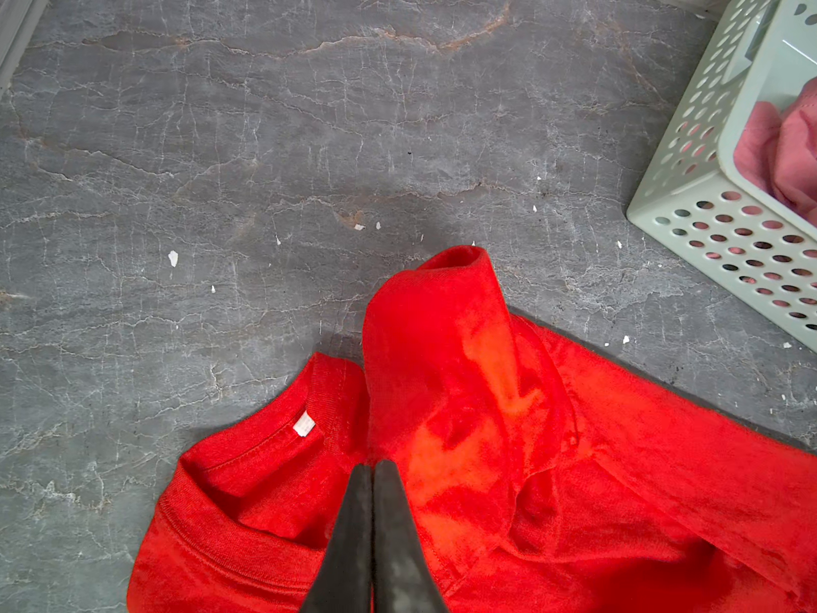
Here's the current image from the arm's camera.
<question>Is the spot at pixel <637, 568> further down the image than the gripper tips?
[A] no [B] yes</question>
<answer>B</answer>
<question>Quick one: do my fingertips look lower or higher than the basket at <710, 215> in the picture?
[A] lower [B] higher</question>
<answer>A</answer>
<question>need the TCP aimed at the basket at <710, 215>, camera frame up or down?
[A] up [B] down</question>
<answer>A</answer>
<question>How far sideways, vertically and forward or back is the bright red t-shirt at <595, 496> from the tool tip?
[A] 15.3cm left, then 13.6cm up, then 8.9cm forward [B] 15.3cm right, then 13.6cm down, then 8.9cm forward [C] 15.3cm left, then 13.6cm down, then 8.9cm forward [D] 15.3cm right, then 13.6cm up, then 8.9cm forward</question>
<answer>B</answer>
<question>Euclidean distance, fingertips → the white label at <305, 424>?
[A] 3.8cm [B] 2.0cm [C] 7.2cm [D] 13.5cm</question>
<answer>D</answer>
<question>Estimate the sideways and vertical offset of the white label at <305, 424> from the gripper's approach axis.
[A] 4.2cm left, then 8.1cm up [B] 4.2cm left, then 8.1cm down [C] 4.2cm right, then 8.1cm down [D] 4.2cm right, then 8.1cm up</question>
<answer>B</answer>
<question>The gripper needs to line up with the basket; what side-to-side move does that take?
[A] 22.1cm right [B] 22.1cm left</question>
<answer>A</answer>
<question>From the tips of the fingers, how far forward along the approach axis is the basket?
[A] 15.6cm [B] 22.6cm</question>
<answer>A</answer>
